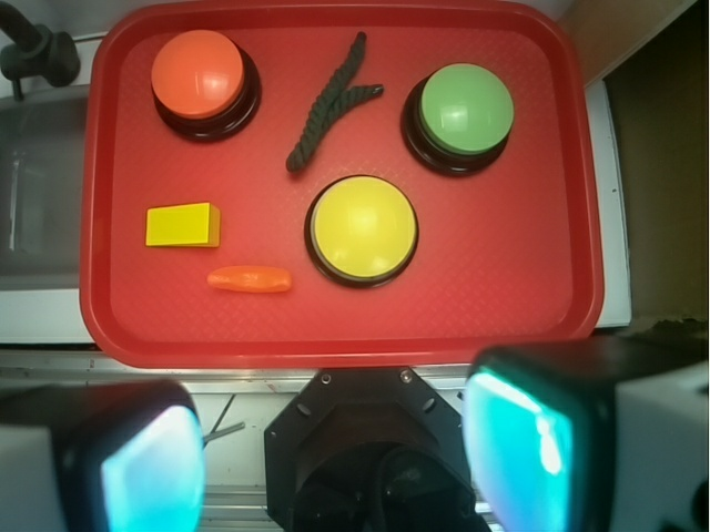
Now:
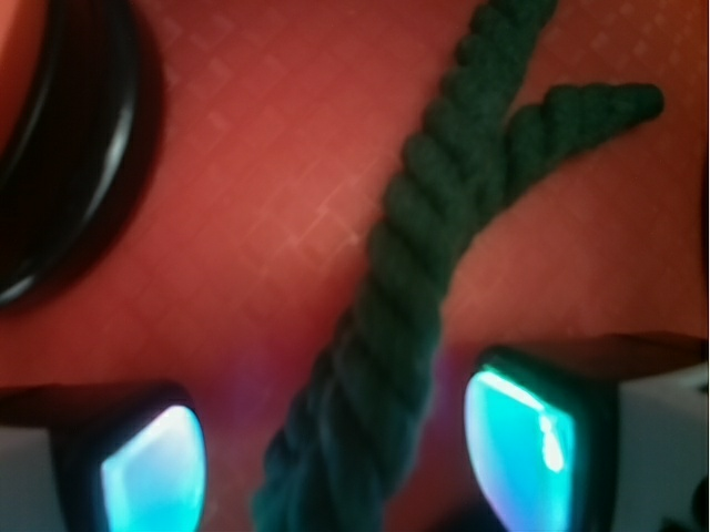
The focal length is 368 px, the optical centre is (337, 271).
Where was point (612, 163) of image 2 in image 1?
[373, 105]
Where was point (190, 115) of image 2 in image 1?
[268, 93]
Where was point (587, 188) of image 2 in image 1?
[366, 111]
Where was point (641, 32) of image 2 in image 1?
[389, 70]
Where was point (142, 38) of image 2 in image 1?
[255, 73]
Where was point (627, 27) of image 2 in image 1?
[384, 69]
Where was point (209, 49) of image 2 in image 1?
[272, 77]
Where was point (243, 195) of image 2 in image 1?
[281, 113]
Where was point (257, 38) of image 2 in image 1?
[285, 74]
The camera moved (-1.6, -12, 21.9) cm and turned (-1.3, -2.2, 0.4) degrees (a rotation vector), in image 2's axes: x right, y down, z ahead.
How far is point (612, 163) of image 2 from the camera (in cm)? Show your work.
In image 1: (373, 105)
Lens distortion: too large to triangulate
Depth: about 7.0 cm
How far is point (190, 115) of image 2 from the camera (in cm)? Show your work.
In image 1: (268, 93)
Lens distortion: small
Without the rotation = (268, 93) rotated by (1.3, 2.2, -0.4) degrees = (281, 84)
Shift in x = 281 - 190 = 91 px
Pixels from centre = 281 - 337 = -56 px
Depth = (focal length * move right - pixels from centre * move ahead) / shift = (368 * (-1.6) - (-56) * 21.9) / 91 = (-588.8 - (-1226.4)) / 91 = 637.6 / 91 = 7.0 cm
